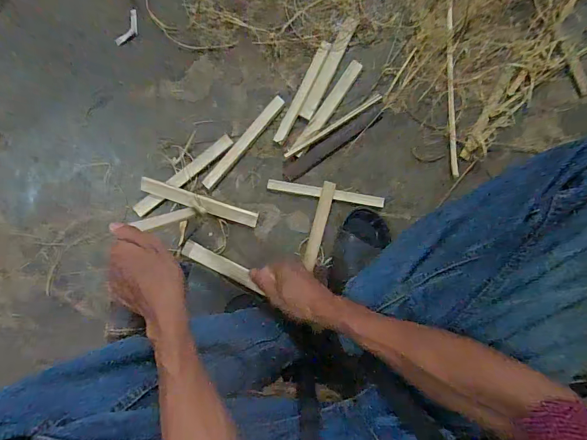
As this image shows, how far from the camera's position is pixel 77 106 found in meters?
0.636

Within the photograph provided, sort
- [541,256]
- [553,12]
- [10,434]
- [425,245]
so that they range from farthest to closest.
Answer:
[553,12] → [425,245] → [541,256] → [10,434]

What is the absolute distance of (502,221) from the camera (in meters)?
0.370

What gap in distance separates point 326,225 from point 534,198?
33.9 cm

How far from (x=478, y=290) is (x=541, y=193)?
0.396 ft

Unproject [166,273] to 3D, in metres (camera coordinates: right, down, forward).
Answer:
(-0.143, 0.060, 0.374)

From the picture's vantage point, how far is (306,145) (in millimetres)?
637

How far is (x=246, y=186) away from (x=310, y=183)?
0.402 ft

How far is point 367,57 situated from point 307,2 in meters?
0.161

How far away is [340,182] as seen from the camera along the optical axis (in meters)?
0.640

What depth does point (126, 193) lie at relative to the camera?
63.2 cm

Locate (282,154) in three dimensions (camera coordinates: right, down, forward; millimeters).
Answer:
(-21, -125, 637)

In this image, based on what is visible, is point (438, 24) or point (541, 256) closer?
point (541, 256)

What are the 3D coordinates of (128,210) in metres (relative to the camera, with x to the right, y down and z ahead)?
(-0.312, -0.018, 0.631)

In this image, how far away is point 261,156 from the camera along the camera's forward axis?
2.088 feet

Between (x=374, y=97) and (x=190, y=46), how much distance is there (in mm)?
372

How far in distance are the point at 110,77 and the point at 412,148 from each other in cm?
59.6

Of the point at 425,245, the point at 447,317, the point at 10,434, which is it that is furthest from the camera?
the point at 425,245

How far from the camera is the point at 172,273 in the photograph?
0.376 m

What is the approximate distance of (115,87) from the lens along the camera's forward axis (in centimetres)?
63.9

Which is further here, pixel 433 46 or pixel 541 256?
pixel 433 46

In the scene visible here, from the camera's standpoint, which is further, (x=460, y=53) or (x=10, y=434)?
(x=460, y=53)

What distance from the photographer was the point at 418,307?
42.7 centimetres
